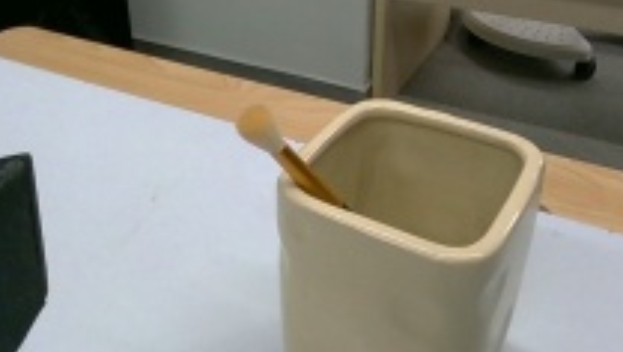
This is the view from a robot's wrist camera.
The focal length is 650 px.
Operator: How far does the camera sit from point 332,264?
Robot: I'd estimate 22.2 cm.
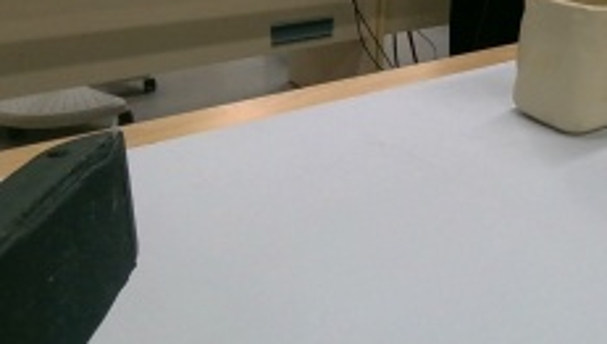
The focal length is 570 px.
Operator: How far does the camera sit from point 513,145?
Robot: I'd estimate 44.4 cm.
